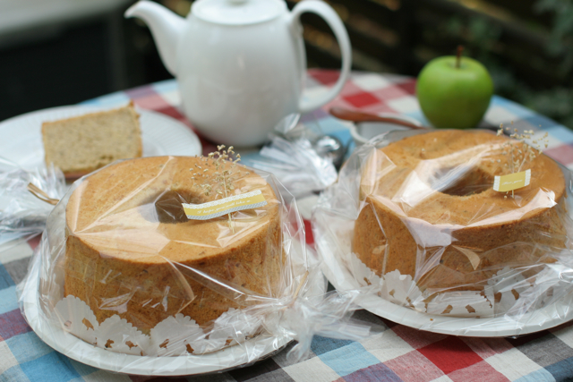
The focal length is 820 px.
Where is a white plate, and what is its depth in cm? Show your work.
Position in the image: (146, 363)
Edge pixels: (28, 323), (280, 350)
Size in pixels = sqrt((280 - 28)^2 + (350 - 323)^2) = 253 px
True size: about 19.7 cm
Depth = focal length * true size / size in pixels = 820 * 19.7 / 253 = 63.8 cm
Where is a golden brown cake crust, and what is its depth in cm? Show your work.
Position in the image: (165, 242)
Edge pixels: (66, 239), (281, 248)
Size in pixels = sqrt((281 - 66)^2 + (248 - 239)^2) = 215 px
True size: about 16.9 cm
Depth = focal length * true size / size in pixels = 820 * 16.9 / 215 = 64.5 cm
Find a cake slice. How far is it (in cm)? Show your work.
Position in the image: (92, 140)
Edge pixels: (45, 152), (140, 129)
Size in pixels = sqrt((140 - 45)^2 + (152 - 129)^2) = 98 px
True size: about 10.7 cm
Depth = focal length * true size / size in pixels = 820 * 10.7 / 98 = 89.5 cm
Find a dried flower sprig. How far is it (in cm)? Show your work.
Position in the image: (218, 175)
Edge pixels: (219, 145), (231, 230)
Size in pixels = sqrt((231 - 219)^2 + (230 - 145)^2) = 86 px
True size: about 7.3 cm
Depth = focal length * true size / size in pixels = 820 * 7.3 / 86 = 69.6 cm
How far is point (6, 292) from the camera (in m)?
0.723
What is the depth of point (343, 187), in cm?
77.1
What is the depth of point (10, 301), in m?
0.710
